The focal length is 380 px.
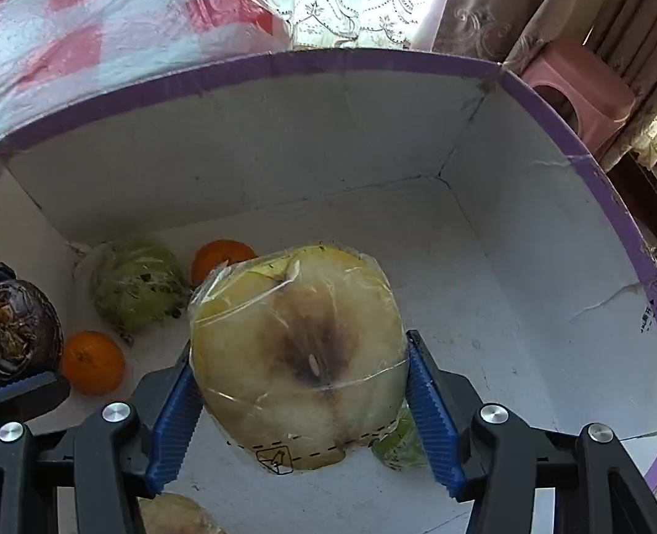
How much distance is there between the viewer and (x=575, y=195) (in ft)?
0.607

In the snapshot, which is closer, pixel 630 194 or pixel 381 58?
pixel 381 58

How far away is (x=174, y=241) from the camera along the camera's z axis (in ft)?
0.780

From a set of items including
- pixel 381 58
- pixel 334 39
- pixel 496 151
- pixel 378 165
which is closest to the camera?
pixel 381 58

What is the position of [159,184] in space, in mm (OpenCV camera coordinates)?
(-99, -48, 204)

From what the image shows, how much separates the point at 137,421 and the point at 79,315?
6.89 inches

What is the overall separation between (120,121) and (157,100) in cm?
2.1

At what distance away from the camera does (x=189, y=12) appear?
0.185 metres

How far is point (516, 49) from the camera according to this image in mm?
771

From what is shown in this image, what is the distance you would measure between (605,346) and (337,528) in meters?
0.188

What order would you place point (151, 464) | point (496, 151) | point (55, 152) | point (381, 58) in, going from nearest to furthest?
point (151, 464), point (55, 152), point (381, 58), point (496, 151)

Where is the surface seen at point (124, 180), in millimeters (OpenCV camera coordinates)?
(-115, -48, 189)

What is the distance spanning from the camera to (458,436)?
73 millimetres

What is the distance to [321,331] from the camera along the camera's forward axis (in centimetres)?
10.0

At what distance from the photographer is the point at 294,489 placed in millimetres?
186

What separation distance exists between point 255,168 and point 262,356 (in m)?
0.157

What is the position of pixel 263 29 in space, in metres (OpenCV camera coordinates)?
(-0.037, -0.139, 0.189)

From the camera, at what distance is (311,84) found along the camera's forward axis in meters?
0.185

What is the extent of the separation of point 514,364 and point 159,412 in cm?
23.1

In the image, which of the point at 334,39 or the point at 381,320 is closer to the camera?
the point at 381,320

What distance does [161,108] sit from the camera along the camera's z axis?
16.0 centimetres

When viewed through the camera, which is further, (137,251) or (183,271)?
(183,271)

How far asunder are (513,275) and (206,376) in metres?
0.225
